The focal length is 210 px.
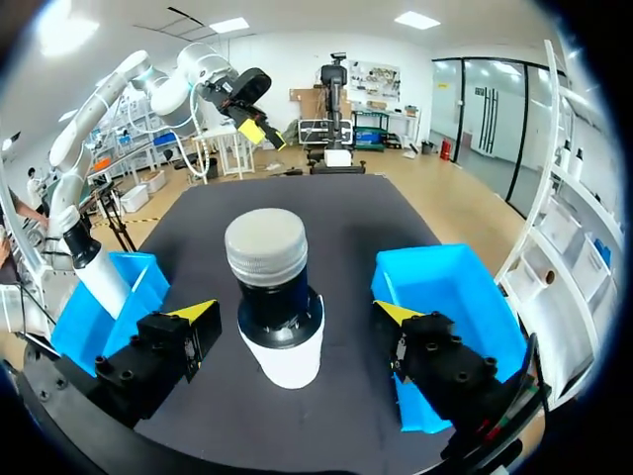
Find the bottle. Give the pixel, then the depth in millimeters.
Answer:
(276, 297), 99 millimeters

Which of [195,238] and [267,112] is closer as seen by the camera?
[195,238]

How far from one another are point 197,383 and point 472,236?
7.244 ft

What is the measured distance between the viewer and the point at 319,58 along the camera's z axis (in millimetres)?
2977

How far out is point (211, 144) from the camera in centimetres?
337.9

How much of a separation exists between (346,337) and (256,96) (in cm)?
44.3

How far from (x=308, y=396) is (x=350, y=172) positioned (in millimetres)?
2399

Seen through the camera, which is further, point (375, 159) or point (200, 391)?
point (375, 159)

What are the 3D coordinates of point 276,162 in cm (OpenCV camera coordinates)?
(-45.4, -108.4, 314.0)

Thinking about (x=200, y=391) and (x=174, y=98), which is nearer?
(x=200, y=391)

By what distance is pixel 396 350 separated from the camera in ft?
0.247

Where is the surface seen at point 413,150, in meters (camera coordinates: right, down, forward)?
(2.165, -1.621, 3.561)

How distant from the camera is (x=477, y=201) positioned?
2068 mm

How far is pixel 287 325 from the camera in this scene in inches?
4.50

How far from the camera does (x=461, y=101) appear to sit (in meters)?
2.625

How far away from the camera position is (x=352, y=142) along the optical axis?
349.0 cm

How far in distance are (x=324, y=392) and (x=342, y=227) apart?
0.317 m

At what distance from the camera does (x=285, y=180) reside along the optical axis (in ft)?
2.053
